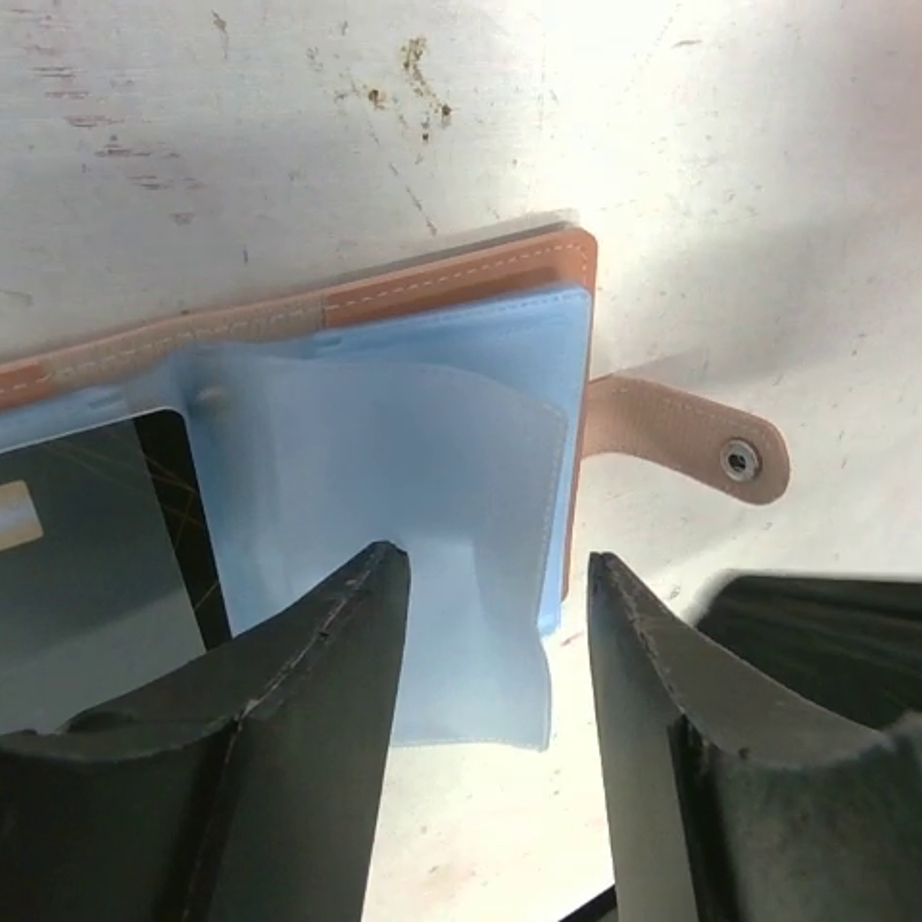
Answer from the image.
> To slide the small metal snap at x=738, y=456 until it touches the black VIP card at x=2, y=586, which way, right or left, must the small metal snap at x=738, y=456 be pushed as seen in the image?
Left.
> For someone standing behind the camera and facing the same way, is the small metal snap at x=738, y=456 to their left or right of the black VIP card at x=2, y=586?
Right.
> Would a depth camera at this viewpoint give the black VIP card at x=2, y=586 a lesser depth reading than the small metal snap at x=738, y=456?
Yes.
